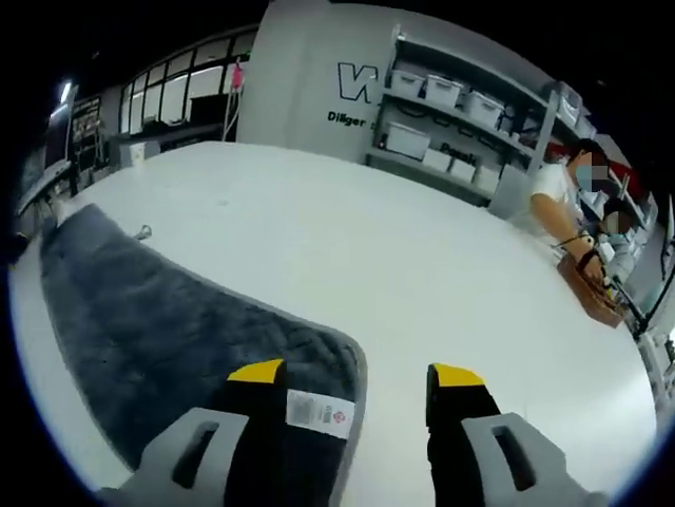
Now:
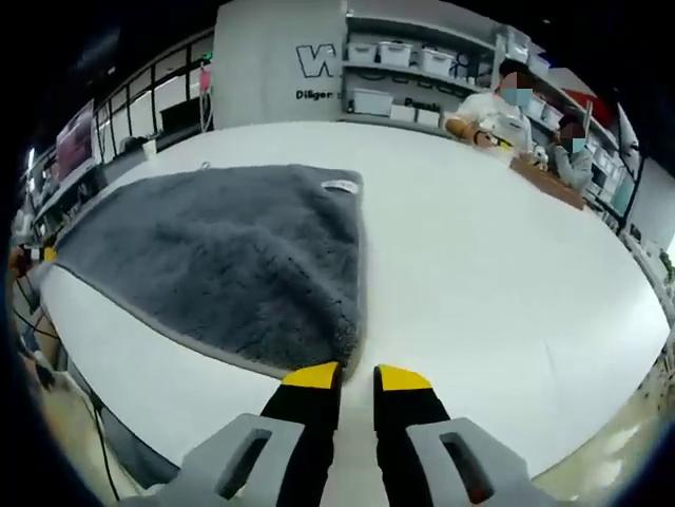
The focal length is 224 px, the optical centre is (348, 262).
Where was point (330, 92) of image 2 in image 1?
[364, 120]
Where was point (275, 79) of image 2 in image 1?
[310, 94]
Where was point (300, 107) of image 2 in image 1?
[328, 129]
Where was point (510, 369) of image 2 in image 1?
out of view
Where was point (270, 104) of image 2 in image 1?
[299, 119]
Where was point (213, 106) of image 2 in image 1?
[240, 107]
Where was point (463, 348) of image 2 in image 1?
out of view
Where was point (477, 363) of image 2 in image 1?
out of view
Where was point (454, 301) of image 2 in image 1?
out of view
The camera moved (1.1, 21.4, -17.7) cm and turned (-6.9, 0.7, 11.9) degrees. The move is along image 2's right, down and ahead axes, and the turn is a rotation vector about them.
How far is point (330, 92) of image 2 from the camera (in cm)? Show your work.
Same point in image 1: (364, 120)
Lens distortion: too large to triangulate
Estimated depth ≈ 205.3 cm
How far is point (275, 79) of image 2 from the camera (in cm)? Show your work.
Same point in image 1: (310, 94)
Lens distortion: too large to triangulate
Estimated depth ≈ 188.9 cm
